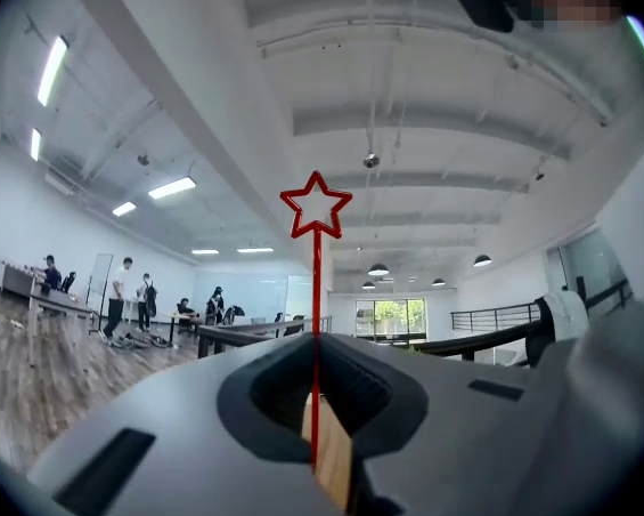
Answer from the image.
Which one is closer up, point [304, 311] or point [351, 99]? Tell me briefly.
Point [351, 99], by the look of it.
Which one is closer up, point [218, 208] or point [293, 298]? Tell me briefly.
Point [218, 208], by the look of it.
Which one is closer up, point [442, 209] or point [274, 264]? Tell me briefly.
Point [442, 209], by the look of it.
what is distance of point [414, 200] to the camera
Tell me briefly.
The depth is 3.94 m.
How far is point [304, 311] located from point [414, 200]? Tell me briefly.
Approximately 4.62 m.
